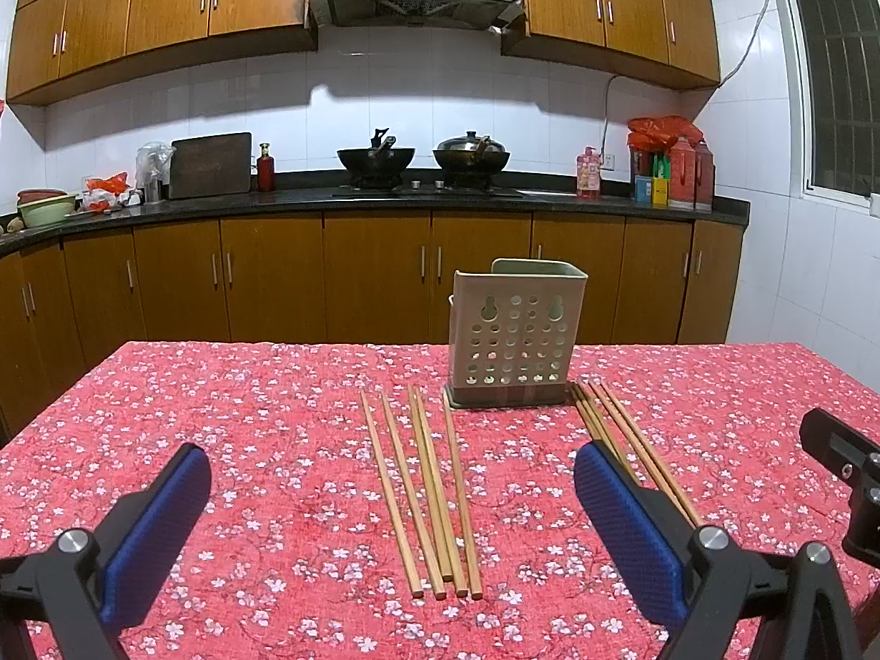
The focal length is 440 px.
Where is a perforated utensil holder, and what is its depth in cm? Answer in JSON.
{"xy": [512, 332], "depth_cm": 42.4}
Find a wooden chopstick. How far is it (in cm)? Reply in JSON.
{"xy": [386, 480], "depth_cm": 34.0}
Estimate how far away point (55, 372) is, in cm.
139.9
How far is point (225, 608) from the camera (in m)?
0.214
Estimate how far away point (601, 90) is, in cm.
190.0
